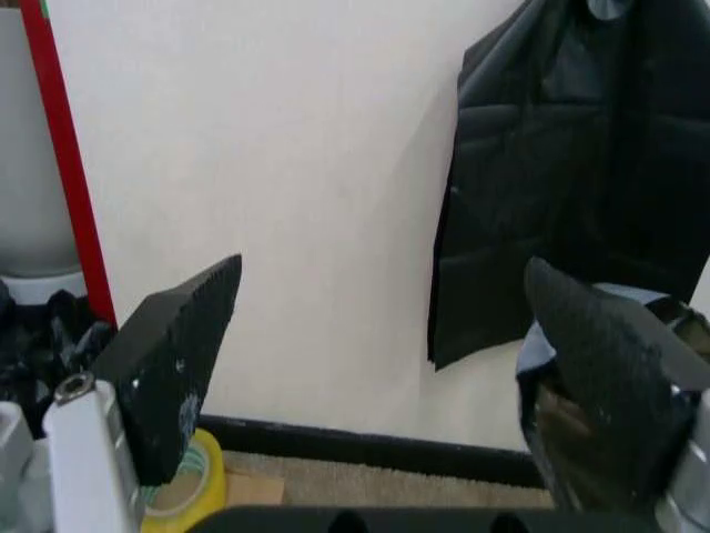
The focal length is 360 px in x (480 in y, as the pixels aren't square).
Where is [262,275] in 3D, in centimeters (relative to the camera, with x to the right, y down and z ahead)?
(-12.8, 0.6, 50.5)

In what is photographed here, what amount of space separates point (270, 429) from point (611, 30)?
1.950ft

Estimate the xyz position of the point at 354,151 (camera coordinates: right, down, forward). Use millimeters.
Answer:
(1, -108, 437)

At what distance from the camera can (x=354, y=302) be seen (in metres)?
0.51

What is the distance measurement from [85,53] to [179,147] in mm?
126

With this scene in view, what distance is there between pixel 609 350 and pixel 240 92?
16.80 inches

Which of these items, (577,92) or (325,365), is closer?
(577,92)

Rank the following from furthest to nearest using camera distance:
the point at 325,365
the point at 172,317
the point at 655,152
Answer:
the point at 325,365, the point at 655,152, the point at 172,317

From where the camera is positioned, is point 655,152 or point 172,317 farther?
point 655,152

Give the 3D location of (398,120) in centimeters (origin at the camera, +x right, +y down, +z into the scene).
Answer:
(5.3, -13.1, 42.1)

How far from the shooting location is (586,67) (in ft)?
1.21

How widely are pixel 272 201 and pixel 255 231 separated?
0.135 ft

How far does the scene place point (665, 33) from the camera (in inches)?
13.57

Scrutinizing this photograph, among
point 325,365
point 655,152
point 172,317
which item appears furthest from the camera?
point 325,365

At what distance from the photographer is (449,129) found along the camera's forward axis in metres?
0.42

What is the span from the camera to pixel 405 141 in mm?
429

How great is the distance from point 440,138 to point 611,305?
35.7cm

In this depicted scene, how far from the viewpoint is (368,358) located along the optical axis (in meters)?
0.54

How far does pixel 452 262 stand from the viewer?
1.341 ft

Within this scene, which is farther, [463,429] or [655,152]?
[463,429]

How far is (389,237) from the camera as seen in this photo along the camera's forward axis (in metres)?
0.47

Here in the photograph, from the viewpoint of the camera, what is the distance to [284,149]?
443 millimetres

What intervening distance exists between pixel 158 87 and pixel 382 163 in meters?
0.28
